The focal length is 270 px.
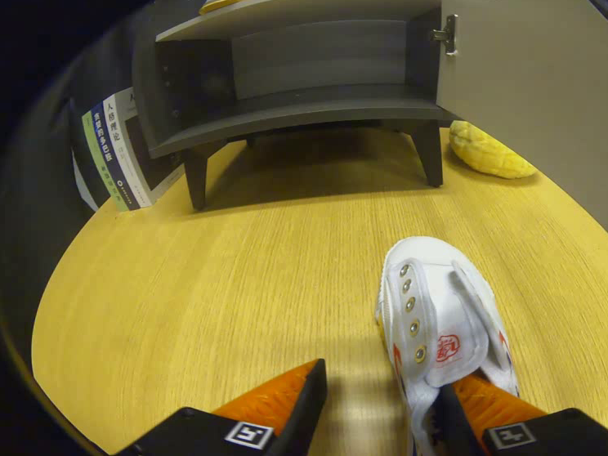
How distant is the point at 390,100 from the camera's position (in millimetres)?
257

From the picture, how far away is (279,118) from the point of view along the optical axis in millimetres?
249

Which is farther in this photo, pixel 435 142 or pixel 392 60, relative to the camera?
pixel 392 60

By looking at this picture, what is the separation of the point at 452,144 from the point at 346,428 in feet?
1.342

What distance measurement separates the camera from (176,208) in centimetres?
40.4

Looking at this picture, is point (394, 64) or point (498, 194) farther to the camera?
point (394, 64)

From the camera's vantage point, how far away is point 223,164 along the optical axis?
498 millimetres

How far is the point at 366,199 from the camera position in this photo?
30.4 centimetres

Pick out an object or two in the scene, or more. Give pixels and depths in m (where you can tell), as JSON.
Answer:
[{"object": "dark shoe cabinet", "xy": [296, 110], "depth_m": 0.257}, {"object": "wooden table", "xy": [221, 299], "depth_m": 0.237}, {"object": "white canvas shoe", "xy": [436, 315]}]

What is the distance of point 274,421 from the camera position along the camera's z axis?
7.9 cm

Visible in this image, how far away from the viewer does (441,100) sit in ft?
0.706

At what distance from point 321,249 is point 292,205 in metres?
0.095

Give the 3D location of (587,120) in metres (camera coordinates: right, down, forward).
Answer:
(0.111, -0.063, 0.056)

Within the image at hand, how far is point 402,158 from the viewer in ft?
1.216

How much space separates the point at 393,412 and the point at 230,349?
13.6 centimetres

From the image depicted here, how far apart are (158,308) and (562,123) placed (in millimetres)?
364

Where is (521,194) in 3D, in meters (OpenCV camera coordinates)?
(0.271, -0.062, 0.259)

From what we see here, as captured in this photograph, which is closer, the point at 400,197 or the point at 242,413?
the point at 242,413
